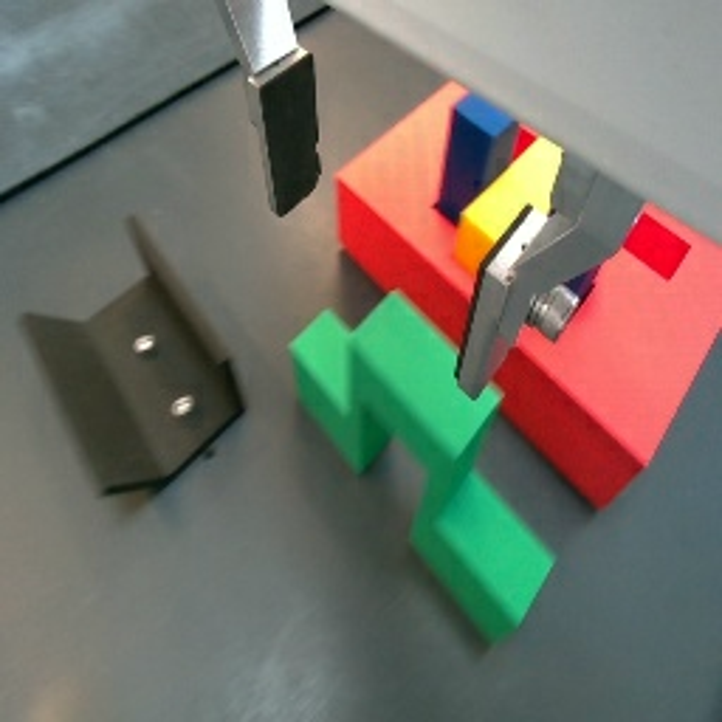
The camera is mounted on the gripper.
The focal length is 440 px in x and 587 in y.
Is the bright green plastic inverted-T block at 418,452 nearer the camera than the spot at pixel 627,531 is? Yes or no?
yes

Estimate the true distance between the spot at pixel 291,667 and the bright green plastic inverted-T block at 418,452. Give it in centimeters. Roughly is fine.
11

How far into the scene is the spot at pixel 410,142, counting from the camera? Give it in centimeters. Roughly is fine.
32

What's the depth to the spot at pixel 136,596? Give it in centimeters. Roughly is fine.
24

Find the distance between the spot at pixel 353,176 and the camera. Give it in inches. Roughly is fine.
12

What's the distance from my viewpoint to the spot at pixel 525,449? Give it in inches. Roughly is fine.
11

